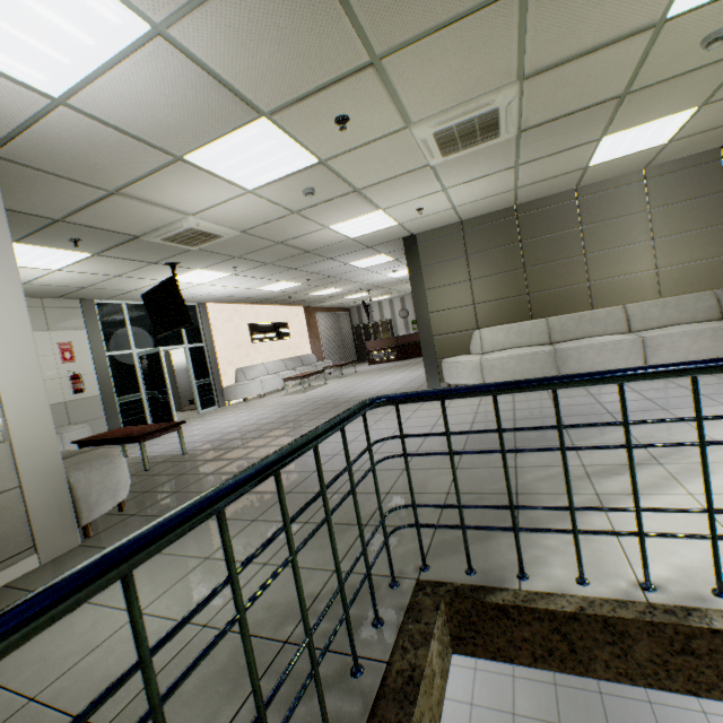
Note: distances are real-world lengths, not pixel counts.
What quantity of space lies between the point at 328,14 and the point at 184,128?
1.51 meters

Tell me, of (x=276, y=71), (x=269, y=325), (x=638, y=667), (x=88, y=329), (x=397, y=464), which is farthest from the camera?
(x=269, y=325)

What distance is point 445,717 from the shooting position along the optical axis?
4.50 m

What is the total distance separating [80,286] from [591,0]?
8.49 m

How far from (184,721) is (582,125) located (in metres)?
5.92

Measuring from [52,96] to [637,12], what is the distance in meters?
4.20

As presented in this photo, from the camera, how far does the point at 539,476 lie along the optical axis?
2.85m

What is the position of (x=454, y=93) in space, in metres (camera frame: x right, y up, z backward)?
(0.82, 2.36, -3.18)

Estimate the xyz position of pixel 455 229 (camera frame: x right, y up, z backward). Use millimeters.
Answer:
(1902, 2654, -7289)

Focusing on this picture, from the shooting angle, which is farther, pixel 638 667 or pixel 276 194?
pixel 276 194

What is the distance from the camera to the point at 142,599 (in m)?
2.17

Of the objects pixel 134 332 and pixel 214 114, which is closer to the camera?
pixel 214 114

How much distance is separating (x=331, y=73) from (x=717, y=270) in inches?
268

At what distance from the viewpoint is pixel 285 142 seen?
3.48 metres

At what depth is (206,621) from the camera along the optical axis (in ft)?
6.16

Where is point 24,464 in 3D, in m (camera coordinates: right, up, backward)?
(-2.64, -0.81, -2.83)

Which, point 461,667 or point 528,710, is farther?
point 461,667

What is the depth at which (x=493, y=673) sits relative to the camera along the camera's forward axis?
4945 millimetres

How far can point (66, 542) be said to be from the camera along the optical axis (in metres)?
3.00

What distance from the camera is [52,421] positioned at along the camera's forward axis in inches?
119

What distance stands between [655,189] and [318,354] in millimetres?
13499

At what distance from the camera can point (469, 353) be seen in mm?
7480

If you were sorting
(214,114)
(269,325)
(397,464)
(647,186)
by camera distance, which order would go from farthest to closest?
(269,325), (647,186), (397,464), (214,114)
